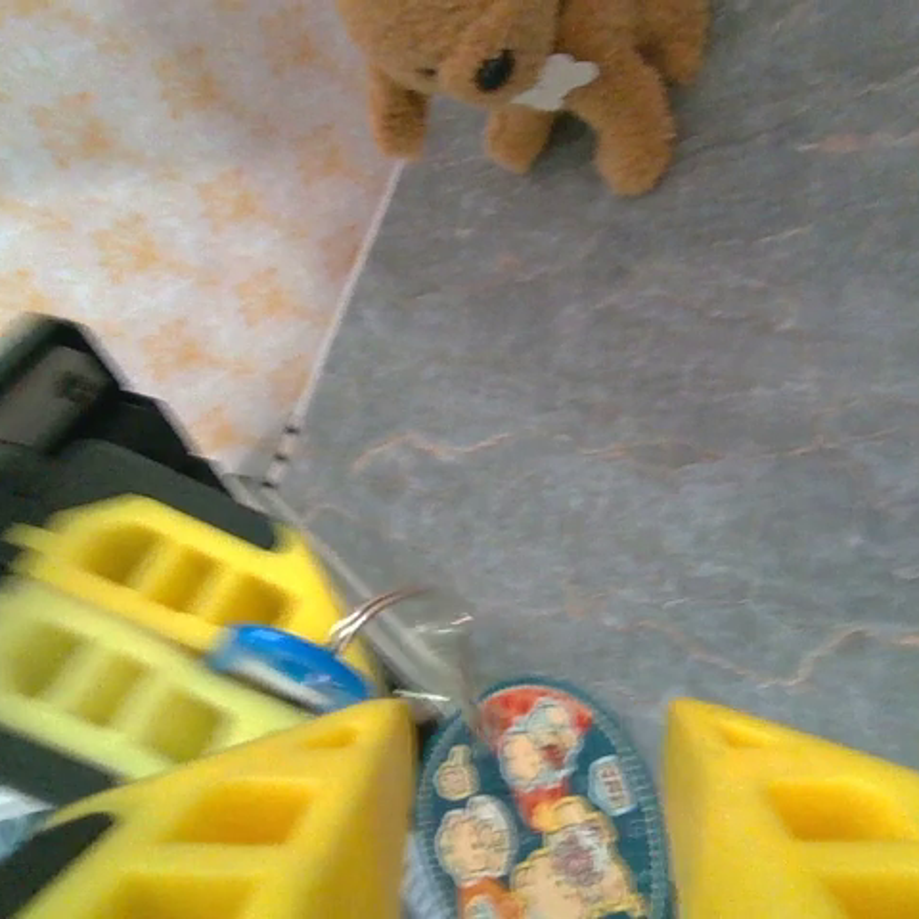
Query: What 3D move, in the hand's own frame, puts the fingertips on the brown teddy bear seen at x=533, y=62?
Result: 3 mm left / 86 mm up / 355 mm forward
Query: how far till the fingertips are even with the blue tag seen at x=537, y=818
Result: About 239 mm
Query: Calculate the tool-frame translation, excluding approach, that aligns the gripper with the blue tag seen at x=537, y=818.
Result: 1 mm left / 322 mm down
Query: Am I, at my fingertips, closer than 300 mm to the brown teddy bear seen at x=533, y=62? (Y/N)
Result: N
